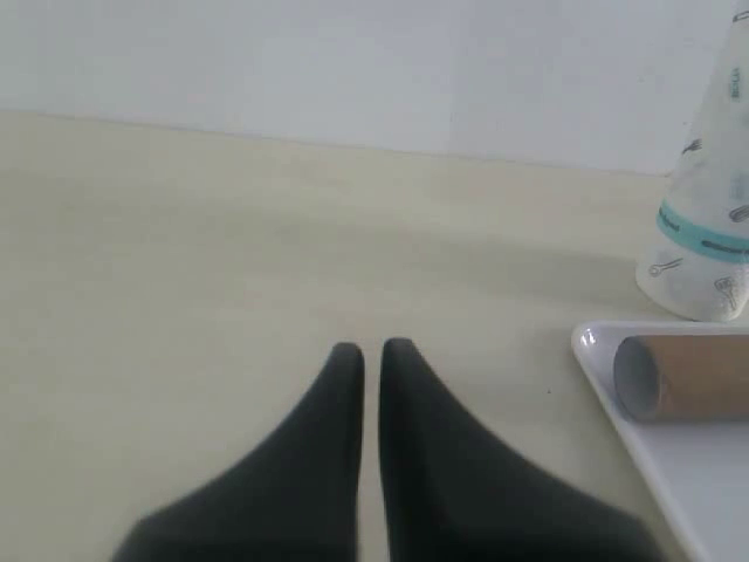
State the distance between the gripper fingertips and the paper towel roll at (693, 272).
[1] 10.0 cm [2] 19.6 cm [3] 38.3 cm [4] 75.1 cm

3

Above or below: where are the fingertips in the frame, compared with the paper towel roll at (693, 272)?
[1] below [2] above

1

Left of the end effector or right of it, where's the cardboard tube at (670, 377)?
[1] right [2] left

1

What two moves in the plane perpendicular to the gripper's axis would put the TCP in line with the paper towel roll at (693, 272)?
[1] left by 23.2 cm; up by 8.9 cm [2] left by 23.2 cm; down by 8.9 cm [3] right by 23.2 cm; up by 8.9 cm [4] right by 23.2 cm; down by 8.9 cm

4

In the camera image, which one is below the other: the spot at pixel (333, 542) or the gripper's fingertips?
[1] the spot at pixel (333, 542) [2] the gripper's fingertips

1

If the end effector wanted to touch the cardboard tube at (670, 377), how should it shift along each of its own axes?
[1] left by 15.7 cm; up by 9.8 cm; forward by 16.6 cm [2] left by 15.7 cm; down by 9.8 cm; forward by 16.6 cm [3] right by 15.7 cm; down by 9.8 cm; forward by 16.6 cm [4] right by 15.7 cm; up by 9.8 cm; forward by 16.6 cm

3

